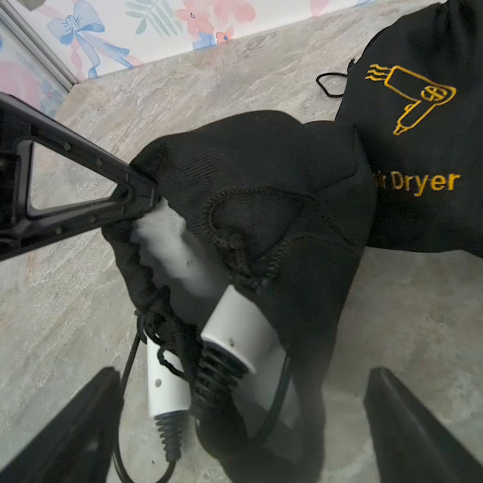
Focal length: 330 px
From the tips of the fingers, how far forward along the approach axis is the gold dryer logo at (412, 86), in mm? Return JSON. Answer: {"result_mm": 231}
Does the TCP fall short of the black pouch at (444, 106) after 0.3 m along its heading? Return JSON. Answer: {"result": false}
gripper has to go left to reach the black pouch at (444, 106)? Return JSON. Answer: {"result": false}
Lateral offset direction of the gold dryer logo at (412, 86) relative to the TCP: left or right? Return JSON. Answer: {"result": "right"}
